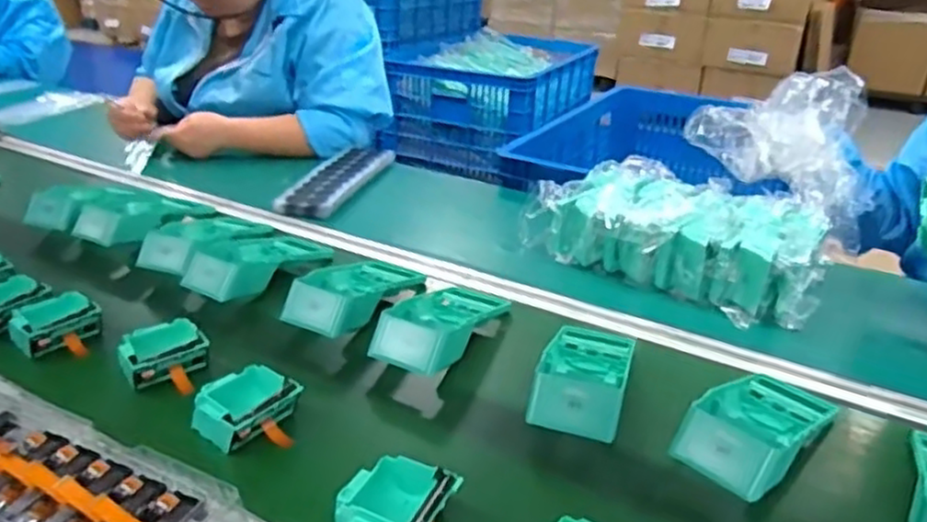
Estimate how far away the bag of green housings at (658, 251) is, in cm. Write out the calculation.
Edges: (529, 200), (823, 278)
Real size ~ 41.3 cm
Size in pixels = sqrt((823 - 529)**2 + (278 - 200)**2) = 304 px
Focal length ~ 690 px
Depth = focal length * real size / size in pixels = 690 * 41.3 / 304 = 93.7 cm
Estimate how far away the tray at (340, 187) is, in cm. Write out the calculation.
Edges: (272, 208), (394, 154)
Real size ~ 22.1 cm
Size in pixels = sqrt((394 - 272)**2 + (208 - 154)**2) = 133 px
Depth = focal length * real size / size in pixels = 690 * 22.1 / 133 = 114.7 cm
